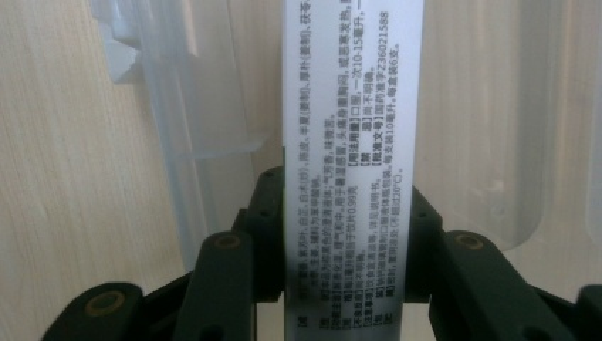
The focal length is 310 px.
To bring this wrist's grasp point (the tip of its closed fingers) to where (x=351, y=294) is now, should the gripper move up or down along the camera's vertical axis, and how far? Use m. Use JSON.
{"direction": "down", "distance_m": 0.024}

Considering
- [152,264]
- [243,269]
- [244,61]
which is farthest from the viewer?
[152,264]

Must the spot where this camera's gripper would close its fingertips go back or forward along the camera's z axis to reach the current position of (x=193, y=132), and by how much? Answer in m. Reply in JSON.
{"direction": "forward", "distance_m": 0.066}

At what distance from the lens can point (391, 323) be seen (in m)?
0.077

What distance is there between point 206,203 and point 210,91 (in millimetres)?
67

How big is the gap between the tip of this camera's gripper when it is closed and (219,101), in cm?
9.5

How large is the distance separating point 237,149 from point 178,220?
0.191ft

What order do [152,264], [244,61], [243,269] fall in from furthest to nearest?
[152,264]
[244,61]
[243,269]

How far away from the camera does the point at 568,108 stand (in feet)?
0.611

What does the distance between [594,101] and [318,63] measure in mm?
214

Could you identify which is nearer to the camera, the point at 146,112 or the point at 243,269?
the point at 243,269

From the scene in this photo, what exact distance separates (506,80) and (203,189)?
191 millimetres

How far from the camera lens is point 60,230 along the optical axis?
186mm

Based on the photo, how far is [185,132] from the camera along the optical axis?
17.8 cm

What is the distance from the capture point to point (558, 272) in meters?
0.212

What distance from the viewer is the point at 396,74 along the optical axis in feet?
0.215

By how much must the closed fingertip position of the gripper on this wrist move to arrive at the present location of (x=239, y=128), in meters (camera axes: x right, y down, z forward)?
(-0.044, -0.031, 0.067)

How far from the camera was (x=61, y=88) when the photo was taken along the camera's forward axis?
169mm

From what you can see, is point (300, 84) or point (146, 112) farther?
point (146, 112)

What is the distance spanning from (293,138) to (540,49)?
189mm

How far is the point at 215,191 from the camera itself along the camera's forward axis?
0.187 metres

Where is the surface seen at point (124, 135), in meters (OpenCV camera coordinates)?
(-0.101, -0.020, 0.176)

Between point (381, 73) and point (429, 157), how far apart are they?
13.9 centimetres

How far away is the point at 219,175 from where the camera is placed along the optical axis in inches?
7.27

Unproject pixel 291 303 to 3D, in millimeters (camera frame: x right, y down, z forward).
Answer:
(-2, 33, 75)

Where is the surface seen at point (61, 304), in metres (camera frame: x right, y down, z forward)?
(-0.154, 0.087, 0.198)

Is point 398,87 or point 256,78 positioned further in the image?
point 256,78
